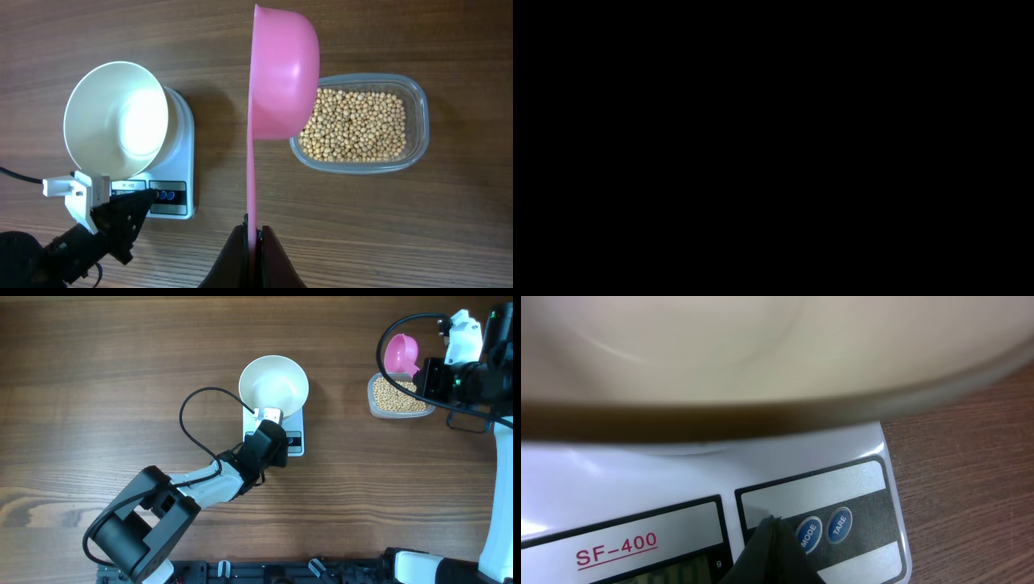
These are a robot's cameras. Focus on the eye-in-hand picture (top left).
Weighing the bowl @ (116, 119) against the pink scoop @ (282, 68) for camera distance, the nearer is the pink scoop.
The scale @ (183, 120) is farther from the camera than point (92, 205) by 89 mm.
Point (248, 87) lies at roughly 425 mm from the camera.
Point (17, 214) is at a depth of 501 mm.
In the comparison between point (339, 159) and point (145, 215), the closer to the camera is point (339, 159).
